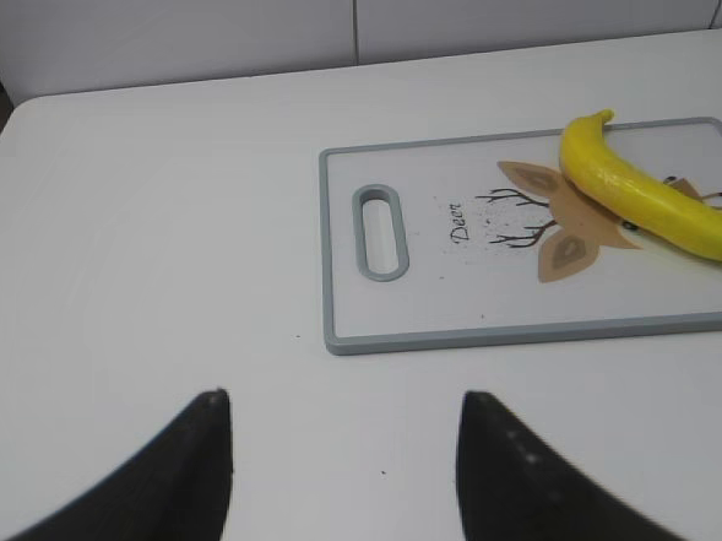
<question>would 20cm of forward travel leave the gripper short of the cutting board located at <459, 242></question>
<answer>yep</answer>
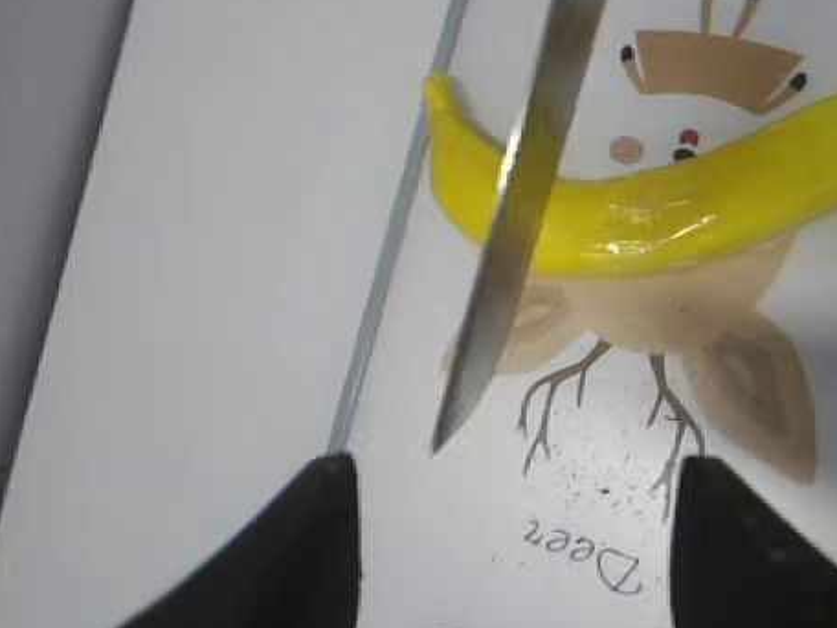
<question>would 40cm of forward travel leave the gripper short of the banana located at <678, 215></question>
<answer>nope</answer>
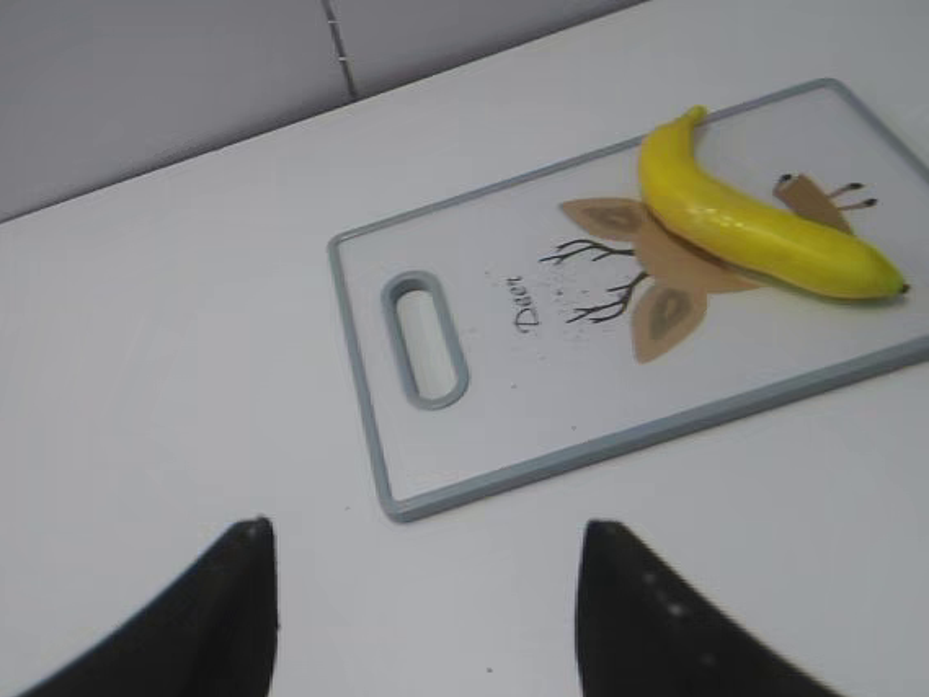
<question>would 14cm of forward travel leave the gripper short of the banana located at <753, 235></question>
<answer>yep</answer>
